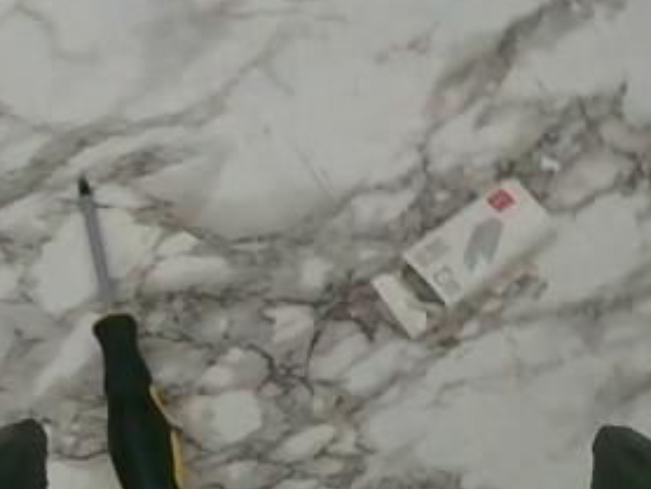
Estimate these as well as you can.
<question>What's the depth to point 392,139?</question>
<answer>The depth is 413 millimeters.</answer>
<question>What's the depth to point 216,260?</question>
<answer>The depth is 394 millimeters.</answer>
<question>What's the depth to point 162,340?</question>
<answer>The depth is 379 millimeters.</answer>
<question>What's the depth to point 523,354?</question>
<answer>The depth is 362 millimeters.</answer>
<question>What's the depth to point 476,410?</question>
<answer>The depth is 354 millimeters.</answer>
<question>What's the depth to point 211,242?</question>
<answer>The depth is 398 millimeters.</answer>
